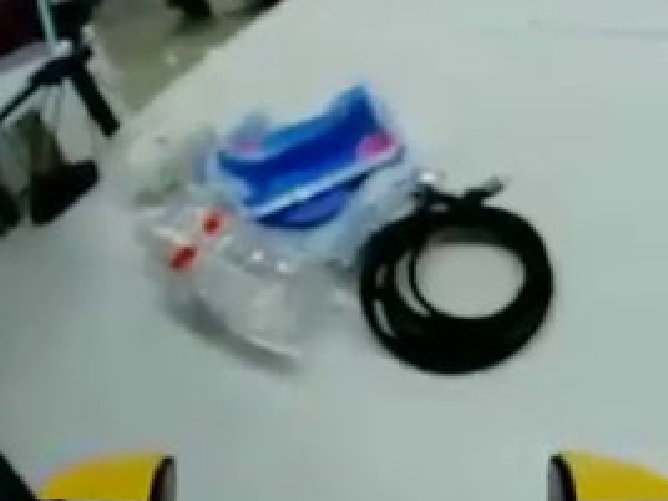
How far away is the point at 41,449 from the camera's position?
0.964 ft

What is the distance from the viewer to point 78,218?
0.52 meters

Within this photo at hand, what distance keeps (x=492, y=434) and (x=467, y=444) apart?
1.2 cm

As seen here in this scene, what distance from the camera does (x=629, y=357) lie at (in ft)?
0.71

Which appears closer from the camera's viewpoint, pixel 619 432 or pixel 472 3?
pixel 619 432

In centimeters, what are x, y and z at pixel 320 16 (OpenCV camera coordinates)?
(-2.2, -35.7, 75.0)

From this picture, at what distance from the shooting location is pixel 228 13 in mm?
3977

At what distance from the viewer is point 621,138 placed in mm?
324

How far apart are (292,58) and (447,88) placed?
0.27m

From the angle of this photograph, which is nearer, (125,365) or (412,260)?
(412,260)

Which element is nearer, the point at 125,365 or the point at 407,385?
the point at 407,385

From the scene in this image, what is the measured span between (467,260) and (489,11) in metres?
0.40

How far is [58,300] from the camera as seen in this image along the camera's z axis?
416mm

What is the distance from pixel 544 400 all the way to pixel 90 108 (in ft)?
2.49

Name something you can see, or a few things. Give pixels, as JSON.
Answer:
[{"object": "floppy cable coil", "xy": [457, 282]}]

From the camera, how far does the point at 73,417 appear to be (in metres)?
0.31

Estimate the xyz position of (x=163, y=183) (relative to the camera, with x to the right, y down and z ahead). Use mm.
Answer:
(-154, -60, 458)

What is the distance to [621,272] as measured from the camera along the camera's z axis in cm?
25.0
